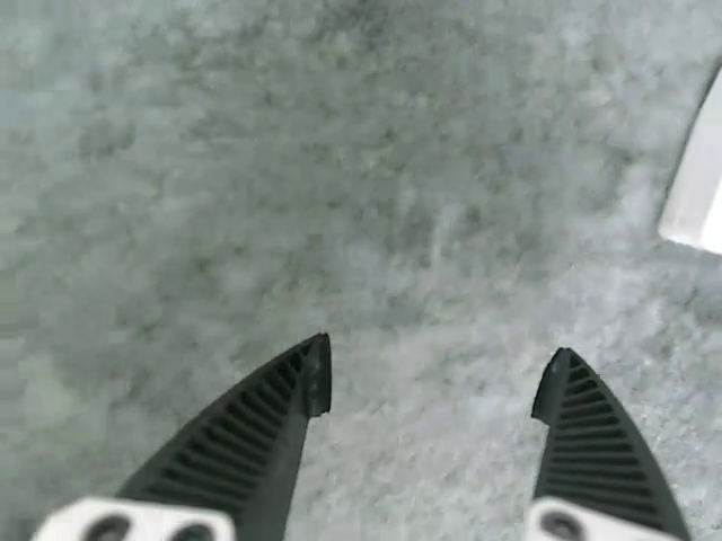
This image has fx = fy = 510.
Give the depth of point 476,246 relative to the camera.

Approximately 5.5 inches

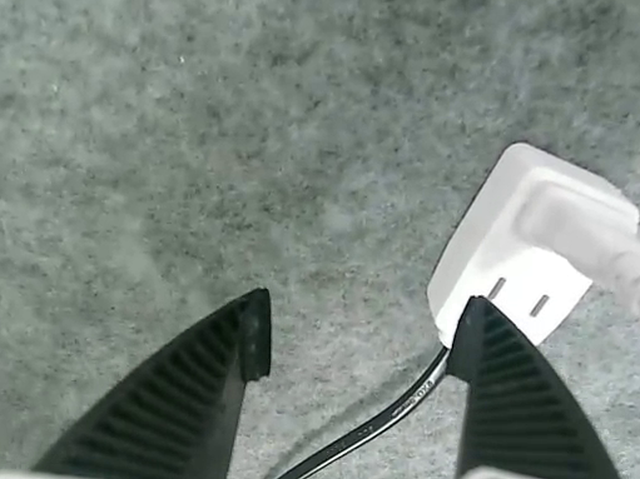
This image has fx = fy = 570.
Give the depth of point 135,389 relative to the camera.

Approximately 3.7 inches

